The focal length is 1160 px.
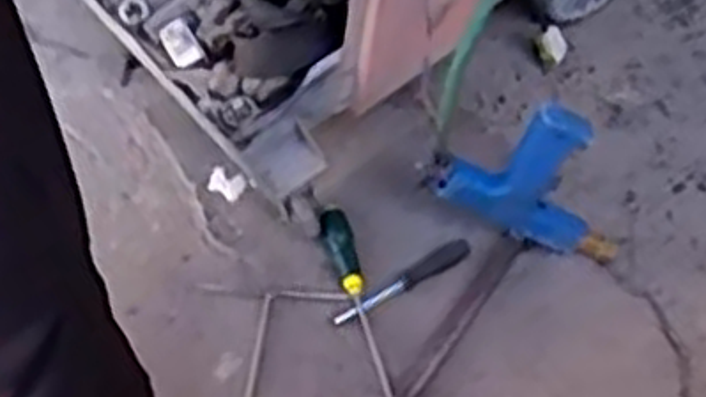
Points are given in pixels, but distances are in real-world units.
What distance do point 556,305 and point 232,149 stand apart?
387 mm

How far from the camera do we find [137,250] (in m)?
1.30

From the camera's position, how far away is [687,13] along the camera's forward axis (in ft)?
4.63

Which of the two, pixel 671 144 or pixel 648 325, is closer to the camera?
pixel 648 325

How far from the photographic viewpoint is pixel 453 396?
119.0cm

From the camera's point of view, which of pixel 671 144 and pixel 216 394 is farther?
pixel 671 144

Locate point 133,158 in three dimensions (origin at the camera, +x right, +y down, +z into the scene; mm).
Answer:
(-256, -47, 1376)

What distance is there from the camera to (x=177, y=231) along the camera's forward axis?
131.6 cm

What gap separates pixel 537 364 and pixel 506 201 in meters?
0.17

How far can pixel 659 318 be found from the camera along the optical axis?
4.032ft

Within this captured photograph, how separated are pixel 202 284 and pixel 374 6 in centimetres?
36.1

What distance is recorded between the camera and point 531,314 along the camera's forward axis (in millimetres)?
1243

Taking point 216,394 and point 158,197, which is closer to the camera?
point 216,394

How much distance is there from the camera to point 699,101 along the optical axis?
1.35 m

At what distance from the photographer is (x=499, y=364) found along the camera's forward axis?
1.21 meters

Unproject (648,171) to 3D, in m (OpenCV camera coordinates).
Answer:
(0.345, -0.032, 1.331)

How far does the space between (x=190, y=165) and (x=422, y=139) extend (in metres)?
0.27

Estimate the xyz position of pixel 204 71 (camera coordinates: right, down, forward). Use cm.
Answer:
(-16.4, -14.0, 128.6)

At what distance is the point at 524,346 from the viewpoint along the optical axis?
1.22 m

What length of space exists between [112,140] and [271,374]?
36.5 cm

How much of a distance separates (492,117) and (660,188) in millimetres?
213
